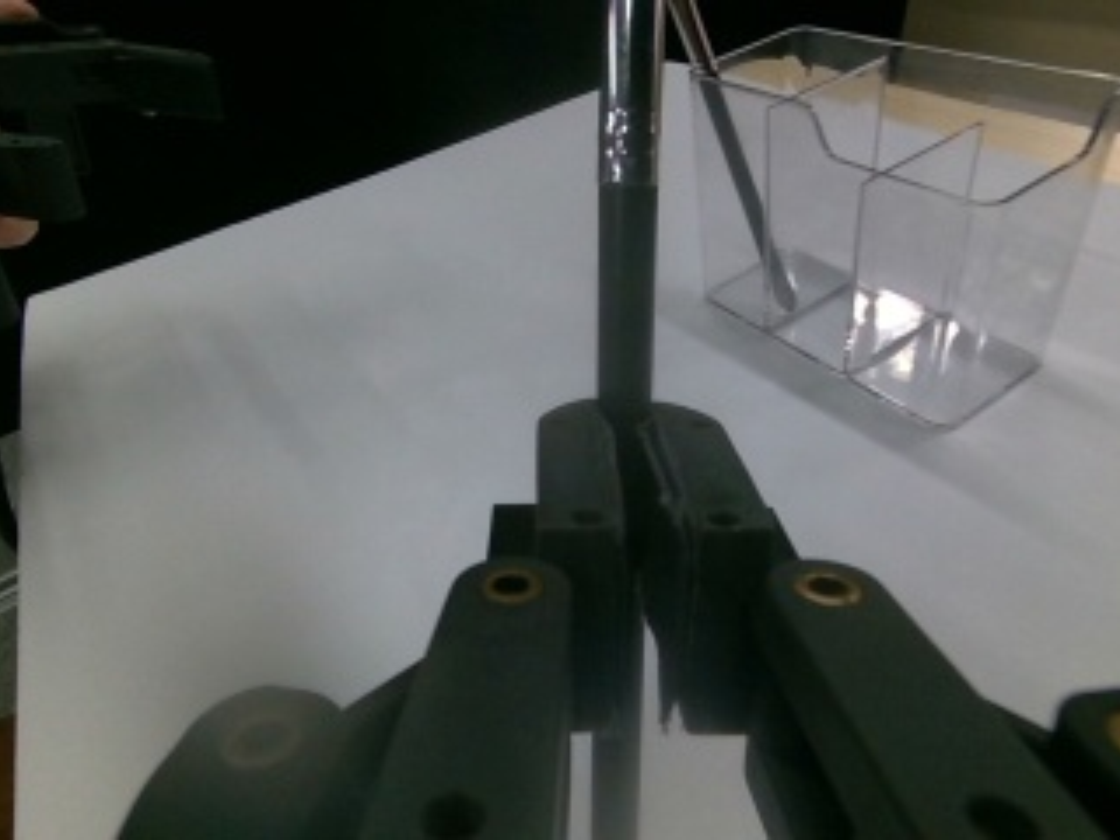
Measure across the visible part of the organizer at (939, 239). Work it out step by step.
Actual span ≈ 13.1 cm
Edges: (700, 199), (1077, 258)
Apparent span = √((1077 - 700)² + (258 - 199)²) = 382 px
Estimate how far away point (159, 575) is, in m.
0.274
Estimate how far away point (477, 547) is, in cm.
25.7
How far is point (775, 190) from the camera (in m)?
0.270
